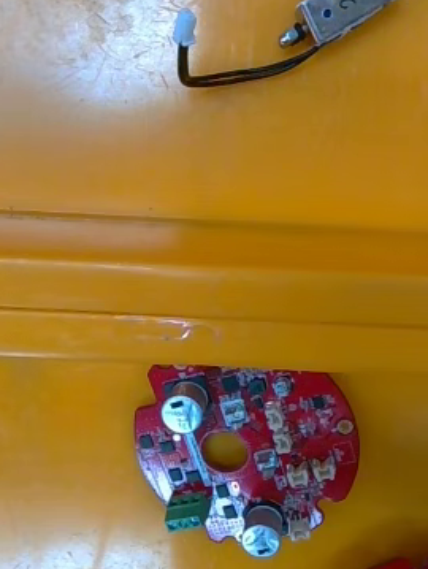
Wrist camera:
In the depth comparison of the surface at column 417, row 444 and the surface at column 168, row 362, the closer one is the surface at column 168, row 362.
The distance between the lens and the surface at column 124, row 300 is 17.9 cm.
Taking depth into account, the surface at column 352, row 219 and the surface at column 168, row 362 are 9.7 cm apart.
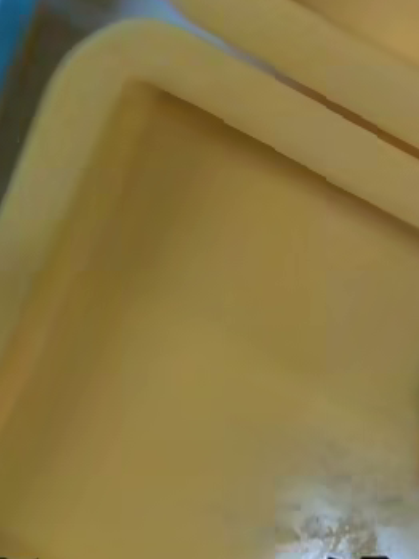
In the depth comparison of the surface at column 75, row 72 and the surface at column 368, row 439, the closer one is the surface at column 75, row 72.
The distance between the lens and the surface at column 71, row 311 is 25.4 cm.
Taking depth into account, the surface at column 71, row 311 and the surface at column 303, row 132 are 13.4 cm apart.
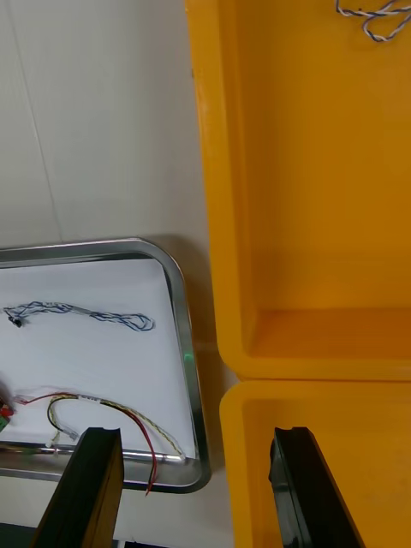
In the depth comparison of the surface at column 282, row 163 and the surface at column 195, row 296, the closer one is the surface at column 282, row 163.
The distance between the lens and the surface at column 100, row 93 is 25.1 cm.
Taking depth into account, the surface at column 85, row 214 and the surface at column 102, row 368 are 15.1 cm apart.
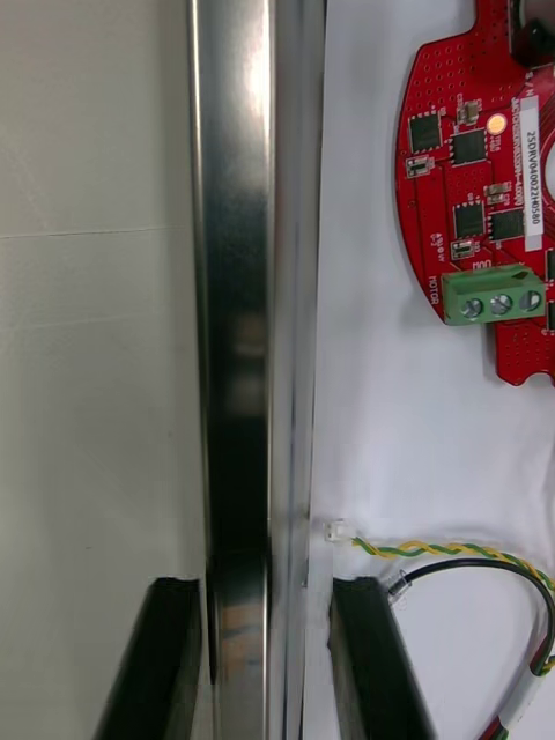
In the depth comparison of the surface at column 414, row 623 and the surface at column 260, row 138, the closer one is the surface at column 260, row 138.
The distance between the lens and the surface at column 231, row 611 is 8.2 cm.
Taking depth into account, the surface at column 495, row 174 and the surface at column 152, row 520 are 10.9 cm apart.
